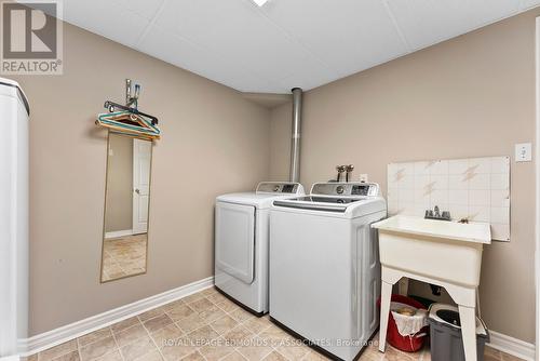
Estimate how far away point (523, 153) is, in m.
1.471
